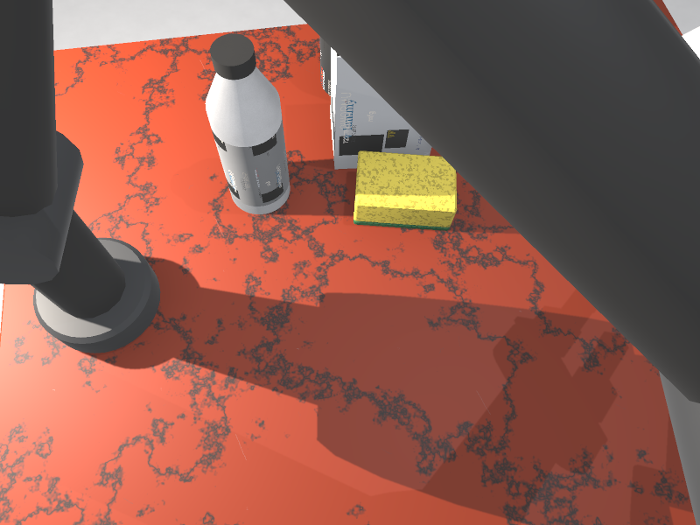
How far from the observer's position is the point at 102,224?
0.52 m

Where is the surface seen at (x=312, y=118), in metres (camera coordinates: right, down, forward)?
(-0.039, -0.150, 0.580)

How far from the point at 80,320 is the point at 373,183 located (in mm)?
271

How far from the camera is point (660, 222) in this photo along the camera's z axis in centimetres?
11.6

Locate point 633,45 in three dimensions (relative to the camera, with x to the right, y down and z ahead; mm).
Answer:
(54, -41, 106)

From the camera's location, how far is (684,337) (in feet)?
0.43

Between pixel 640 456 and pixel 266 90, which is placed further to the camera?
pixel 640 456

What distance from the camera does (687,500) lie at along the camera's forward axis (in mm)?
435

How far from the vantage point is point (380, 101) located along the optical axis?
46.9 cm

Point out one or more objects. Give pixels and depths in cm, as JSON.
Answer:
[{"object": "bottle", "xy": [248, 127], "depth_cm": 41.6}]

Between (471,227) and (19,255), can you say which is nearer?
(19,255)

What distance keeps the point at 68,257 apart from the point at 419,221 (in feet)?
0.96

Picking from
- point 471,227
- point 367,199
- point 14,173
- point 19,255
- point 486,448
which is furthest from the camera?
point 471,227

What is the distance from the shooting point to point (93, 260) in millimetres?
397

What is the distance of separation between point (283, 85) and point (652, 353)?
0.52 m

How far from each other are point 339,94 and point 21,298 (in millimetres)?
327

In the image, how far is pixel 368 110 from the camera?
1.569ft

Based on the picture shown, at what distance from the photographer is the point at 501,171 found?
12.1 centimetres
